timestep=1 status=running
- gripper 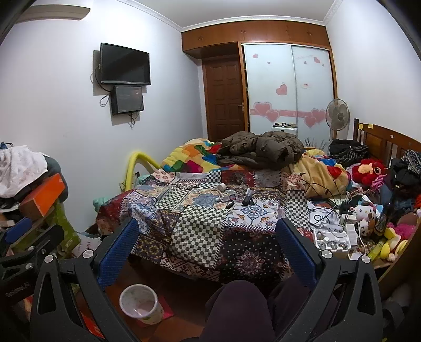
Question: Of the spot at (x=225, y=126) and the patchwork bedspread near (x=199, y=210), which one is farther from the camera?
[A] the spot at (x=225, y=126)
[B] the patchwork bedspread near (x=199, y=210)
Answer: [A] the spot at (x=225, y=126)

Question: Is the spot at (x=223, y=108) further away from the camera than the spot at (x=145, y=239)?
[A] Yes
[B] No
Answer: [A] Yes

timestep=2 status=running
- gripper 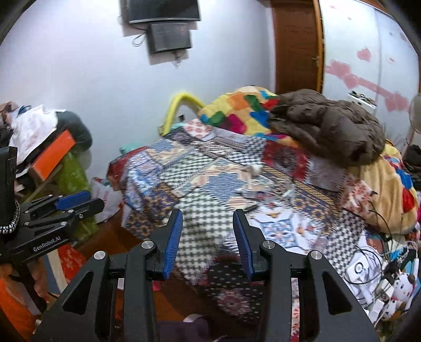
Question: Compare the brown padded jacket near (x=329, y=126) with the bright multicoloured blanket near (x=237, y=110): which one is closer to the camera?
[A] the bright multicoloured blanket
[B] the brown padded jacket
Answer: [B] the brown padded jacket

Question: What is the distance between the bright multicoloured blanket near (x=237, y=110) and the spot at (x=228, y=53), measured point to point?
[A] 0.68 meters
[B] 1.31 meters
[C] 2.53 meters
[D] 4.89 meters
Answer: [B] 1.31 meters

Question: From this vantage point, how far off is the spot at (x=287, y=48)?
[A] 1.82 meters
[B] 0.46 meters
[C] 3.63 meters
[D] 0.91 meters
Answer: [A] 1.82 meters

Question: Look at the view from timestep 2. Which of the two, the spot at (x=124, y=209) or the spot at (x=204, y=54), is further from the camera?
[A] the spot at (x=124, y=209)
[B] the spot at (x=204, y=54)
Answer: [B] the spot at (x=204, y=54)

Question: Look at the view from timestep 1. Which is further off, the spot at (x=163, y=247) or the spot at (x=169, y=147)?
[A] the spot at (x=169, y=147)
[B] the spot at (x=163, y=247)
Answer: [A] the spot at (x=169, y=147)

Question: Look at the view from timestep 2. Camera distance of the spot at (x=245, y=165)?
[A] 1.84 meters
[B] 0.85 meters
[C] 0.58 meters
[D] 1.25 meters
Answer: [C] 0.58 meters

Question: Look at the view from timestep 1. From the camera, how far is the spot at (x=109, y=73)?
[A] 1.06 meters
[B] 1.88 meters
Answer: [A] 1.06 meters

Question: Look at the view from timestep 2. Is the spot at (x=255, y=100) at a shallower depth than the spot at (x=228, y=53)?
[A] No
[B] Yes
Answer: [B] Yes

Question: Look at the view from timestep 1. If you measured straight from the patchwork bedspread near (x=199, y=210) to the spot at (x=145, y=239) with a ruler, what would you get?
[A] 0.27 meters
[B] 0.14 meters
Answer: [A] 0.27 meters

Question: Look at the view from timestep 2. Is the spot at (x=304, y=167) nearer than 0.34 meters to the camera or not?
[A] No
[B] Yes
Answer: [A] No

